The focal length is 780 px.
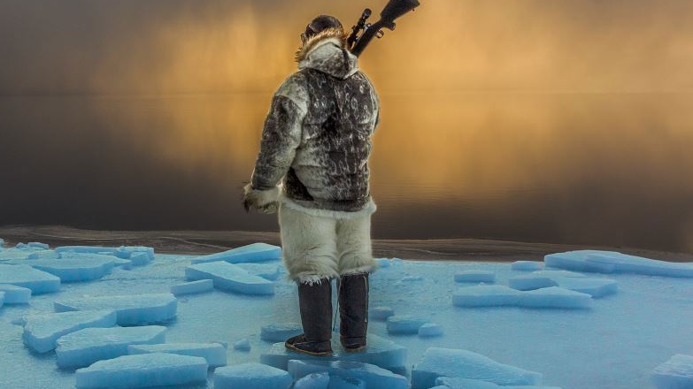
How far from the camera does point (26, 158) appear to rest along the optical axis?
1101 inches

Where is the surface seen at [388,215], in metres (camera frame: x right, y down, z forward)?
(0.78, 0.40, 16.43)

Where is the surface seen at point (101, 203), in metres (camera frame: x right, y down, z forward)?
(-5.76, 0.25, 17.73)

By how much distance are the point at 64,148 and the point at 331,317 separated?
30.0 meters

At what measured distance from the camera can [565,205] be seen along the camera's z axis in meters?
19.1

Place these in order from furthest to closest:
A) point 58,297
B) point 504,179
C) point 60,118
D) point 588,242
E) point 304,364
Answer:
point 60,118, point 504,179, point 588,242, point 58,297, point 304,364

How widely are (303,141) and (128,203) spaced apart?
13.6m

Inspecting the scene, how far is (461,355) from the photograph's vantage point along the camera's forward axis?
504 cm

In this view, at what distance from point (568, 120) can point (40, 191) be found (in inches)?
1879

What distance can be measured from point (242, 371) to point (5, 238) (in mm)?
9169

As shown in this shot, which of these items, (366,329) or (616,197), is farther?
(616,197)

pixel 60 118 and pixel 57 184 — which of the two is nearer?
pixel 57 184

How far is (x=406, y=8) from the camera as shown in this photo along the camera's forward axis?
5.59 metres

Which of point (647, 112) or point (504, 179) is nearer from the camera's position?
point (504, 179)

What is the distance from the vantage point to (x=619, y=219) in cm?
1761

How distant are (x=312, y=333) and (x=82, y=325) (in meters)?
1.65

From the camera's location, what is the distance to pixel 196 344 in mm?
5232

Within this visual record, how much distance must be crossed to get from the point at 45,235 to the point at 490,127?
39.7 m

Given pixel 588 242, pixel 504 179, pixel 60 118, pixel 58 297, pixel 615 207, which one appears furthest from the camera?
pixel 60 118

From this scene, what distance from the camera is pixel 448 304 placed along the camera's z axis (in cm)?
705

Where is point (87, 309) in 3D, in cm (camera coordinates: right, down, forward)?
(-207, 93, 608)

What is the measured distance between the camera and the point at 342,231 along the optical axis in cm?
535

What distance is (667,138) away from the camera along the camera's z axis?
42036 millimetres
